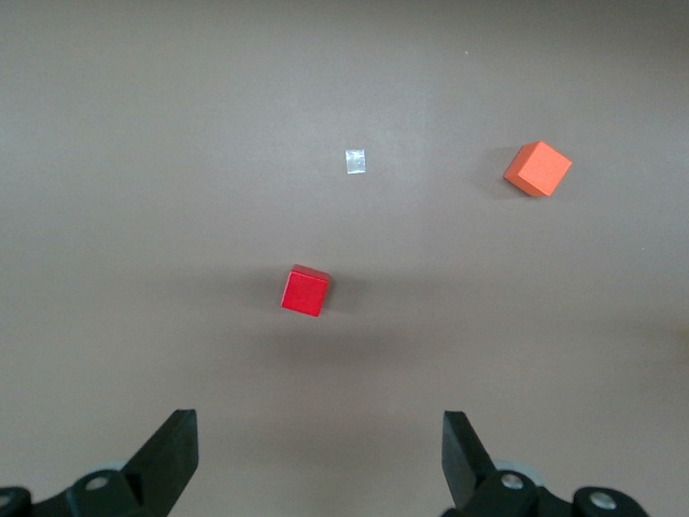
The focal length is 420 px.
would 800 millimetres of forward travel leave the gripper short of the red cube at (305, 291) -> no
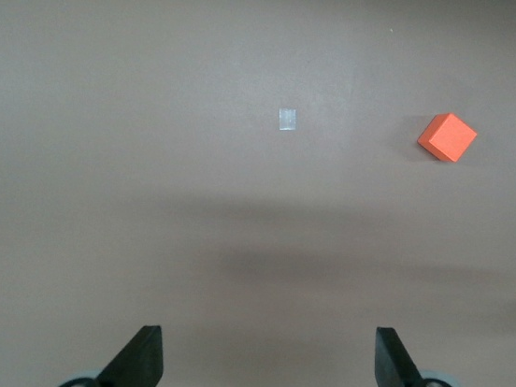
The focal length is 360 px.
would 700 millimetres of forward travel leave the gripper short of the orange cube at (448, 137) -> no
